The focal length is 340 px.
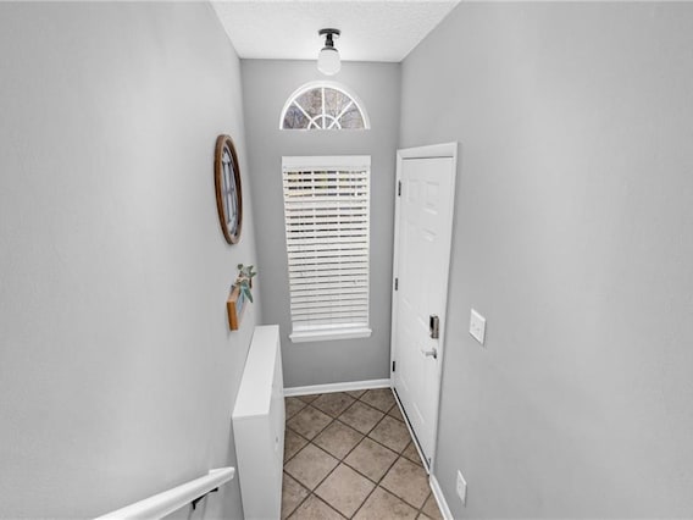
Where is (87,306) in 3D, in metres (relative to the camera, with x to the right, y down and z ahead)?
(-0.48, 0.09, 0.61)

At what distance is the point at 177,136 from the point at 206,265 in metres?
0.48

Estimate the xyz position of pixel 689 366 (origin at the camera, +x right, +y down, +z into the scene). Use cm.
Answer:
(69, 21, 68)

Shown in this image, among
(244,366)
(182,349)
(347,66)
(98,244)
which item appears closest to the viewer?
(98,244)

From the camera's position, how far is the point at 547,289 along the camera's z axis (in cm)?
106

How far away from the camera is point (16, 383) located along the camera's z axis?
0.45 m

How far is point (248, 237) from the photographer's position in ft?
7.29

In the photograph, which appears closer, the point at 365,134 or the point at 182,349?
the point at 182,349

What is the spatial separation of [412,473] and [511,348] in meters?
1.44

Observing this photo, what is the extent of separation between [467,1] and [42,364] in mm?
1818

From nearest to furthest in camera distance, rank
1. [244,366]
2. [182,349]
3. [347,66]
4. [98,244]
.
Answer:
[98,244] < [182,349] < [244,366] < [347,66]

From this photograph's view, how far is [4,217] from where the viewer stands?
17.7 inches

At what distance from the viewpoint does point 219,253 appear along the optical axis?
149cm

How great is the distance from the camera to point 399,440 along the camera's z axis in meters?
2.47

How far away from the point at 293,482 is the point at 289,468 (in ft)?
0.37

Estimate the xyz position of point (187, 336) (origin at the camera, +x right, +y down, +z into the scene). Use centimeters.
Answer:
(-51, 25, 107)

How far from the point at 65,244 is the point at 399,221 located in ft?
7.13

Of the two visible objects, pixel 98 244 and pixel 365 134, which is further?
pixel 365 134

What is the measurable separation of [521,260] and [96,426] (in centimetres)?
125

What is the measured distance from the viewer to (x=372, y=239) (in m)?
2.65

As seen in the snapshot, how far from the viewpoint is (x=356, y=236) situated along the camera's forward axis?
2.62m

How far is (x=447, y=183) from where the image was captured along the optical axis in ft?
5.60

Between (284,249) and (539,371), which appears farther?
(284,249)
